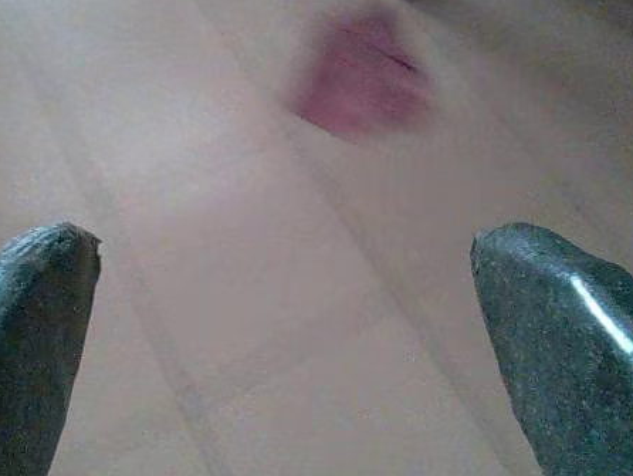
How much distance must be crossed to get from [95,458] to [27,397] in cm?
64.3

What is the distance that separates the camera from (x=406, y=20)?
0.921 metres

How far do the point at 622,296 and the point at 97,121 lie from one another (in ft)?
2.794

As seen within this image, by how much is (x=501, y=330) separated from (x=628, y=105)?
92.1cm

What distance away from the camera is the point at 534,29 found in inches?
36.48

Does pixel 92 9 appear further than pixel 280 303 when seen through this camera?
Yes

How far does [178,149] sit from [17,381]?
0.777 meters

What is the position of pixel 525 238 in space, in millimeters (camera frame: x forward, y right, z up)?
(90, 31, 0)

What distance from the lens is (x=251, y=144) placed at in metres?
0.826

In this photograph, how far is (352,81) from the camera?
86.9 cm

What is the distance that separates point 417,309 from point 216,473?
1.017 feet

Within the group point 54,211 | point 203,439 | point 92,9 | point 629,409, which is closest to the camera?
point 629,409

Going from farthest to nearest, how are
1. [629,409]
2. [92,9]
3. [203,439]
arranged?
[92,9]
[203,439]
[629,409]

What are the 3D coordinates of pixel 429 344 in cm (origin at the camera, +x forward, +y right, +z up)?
(72.0, 13.6, -12.9)

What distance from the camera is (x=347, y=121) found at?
0.845 metres

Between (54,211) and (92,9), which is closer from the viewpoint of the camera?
(54,211)

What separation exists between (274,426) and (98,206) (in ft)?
1.236

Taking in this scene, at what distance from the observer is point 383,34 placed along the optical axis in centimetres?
90.3

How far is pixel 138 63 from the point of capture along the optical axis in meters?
0.865

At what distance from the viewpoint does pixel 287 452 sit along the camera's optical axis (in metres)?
0.655

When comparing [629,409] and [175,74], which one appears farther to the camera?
[175,74]

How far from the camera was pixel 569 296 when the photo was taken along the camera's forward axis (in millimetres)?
75

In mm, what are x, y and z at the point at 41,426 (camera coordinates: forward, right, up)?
(77, -37, -26)
